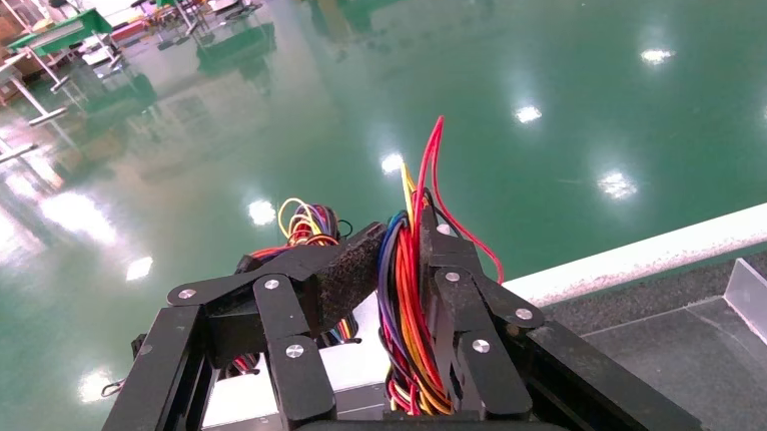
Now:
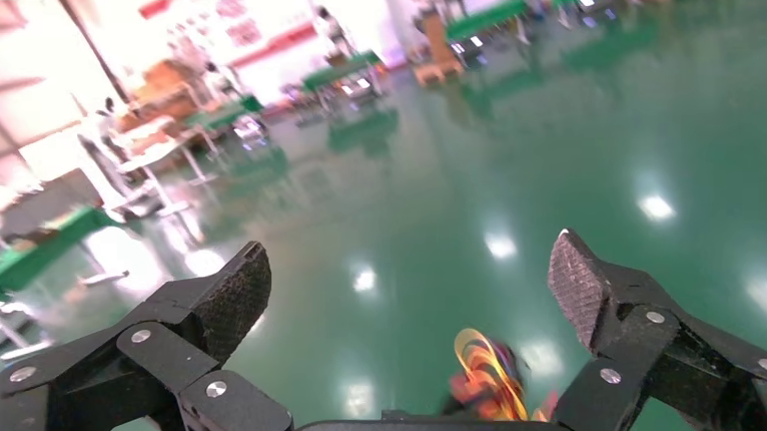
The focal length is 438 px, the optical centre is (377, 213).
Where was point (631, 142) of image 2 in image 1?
[501, 51]
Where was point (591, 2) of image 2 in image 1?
out of view
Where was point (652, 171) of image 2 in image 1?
[519, 77]
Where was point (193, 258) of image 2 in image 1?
[52, 206]
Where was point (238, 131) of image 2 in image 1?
[85, 57]
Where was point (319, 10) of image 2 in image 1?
out of view
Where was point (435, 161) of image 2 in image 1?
[315, 79]
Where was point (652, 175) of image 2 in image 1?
[519, 81]
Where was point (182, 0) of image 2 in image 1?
out of view
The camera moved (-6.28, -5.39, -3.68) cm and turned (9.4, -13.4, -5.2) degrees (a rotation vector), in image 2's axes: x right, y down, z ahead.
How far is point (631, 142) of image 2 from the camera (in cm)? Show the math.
In image 1: (501, 51)
Lens distortion: small
With the camera's turn undone = (501, 51) rotated by (-9.4, 13.4, 5.2) degrees = (625, 134)
Disparity in y = 134 - 142 = -8 px, too small to triangulate
Estimated depth ≈ 276.7 cm
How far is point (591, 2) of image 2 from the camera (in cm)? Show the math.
In image 1: out of view, so can't triangulate
Estimated depth ≈ 624.5 cm
